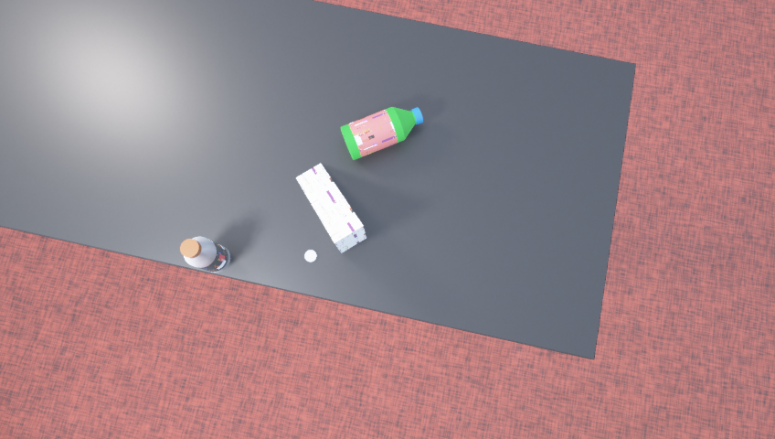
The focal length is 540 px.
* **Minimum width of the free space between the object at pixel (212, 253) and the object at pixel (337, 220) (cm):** 18 centimeters
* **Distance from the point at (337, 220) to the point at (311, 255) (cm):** 12 centimeters
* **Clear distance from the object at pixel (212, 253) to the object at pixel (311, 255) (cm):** 14 centimeters
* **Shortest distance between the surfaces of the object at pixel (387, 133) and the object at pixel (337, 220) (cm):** 5 centimeters
